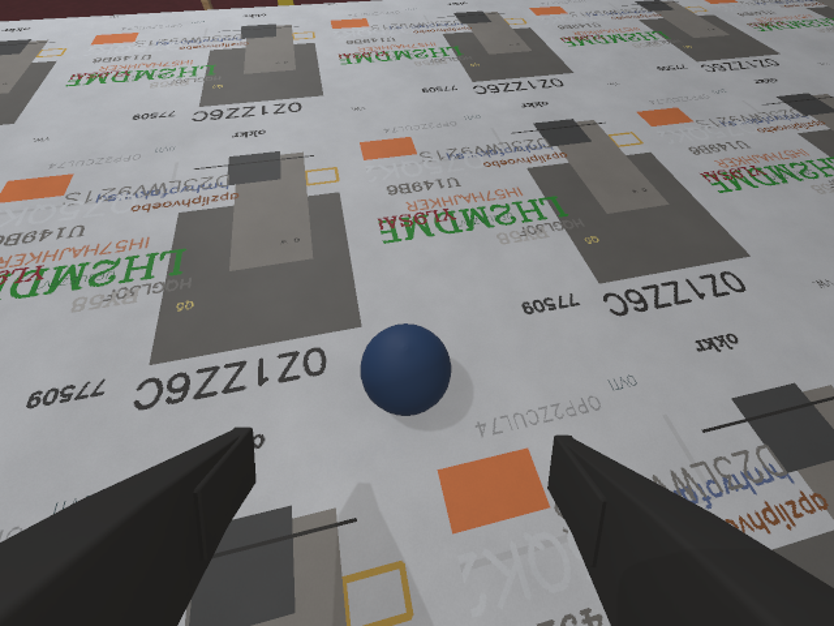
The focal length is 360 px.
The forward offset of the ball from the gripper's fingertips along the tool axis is 1.5 in.
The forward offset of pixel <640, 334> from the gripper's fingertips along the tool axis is 3.8 in.
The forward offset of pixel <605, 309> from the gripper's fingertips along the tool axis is 4.3 in.
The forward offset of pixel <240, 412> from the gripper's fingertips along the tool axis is 2.5 in.
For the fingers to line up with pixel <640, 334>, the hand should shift 5.3 in right.
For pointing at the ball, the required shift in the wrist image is up.
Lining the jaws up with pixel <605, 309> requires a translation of 4.7 in right and 1.0 in up.
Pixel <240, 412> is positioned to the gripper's left.
